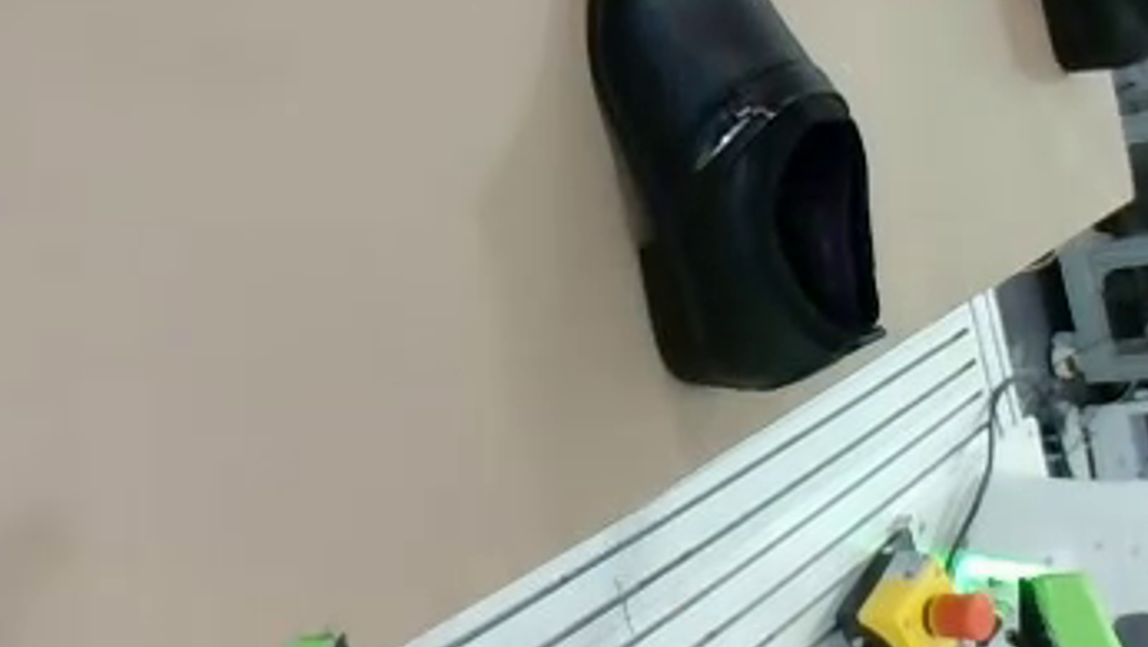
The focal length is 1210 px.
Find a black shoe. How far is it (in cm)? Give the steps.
Location: (741, 144)
Opposite edges: (615, 140), (831, 87)
Size in pixels = √((831 - 615)² + (140 - 87)²) = 222 px
Real size ≈ 10.4 cm
Distance = focal length · real size / size in pixels = 1210 · 10.4 / 222 = 56.7 cm
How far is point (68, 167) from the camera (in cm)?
37.3
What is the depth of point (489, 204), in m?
0.508
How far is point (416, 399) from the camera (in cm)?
47.3
